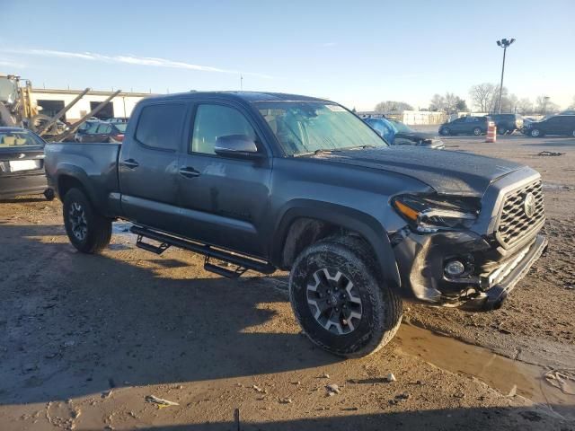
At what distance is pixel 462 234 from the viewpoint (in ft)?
10.0

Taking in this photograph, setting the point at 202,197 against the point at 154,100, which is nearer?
the point at 202,197

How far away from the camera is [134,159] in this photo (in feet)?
16.8

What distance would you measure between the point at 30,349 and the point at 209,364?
4.81 ft

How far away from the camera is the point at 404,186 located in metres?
3.16

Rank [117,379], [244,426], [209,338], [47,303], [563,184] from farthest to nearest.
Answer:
[563,184], [47,303], [209,338], [117,379], [244,426]

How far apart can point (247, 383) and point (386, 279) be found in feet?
3.92

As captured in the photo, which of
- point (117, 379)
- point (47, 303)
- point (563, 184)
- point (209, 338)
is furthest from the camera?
point (563, 184)

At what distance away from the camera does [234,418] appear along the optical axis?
9.46 ft

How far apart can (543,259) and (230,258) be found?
3778mm

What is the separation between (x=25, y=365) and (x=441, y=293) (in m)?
3.04

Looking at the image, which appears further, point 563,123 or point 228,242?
point 563,123

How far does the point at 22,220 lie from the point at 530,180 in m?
8.05

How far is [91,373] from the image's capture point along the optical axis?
339cm

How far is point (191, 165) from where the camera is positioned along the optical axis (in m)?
4.45

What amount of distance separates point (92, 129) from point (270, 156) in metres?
16.8

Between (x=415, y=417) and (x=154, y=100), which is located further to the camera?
(x=154, y=100)

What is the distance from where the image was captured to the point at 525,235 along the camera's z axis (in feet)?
11.5

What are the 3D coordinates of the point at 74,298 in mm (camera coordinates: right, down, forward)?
(-2145, 835, 4766)

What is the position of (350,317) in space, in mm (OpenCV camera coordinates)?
(459, 739, 3438)

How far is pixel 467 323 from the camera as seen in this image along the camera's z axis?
4125mm

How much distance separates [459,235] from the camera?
305 cm

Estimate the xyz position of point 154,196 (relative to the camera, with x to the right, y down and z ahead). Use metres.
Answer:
(-1.37, -0.20, 4.90)
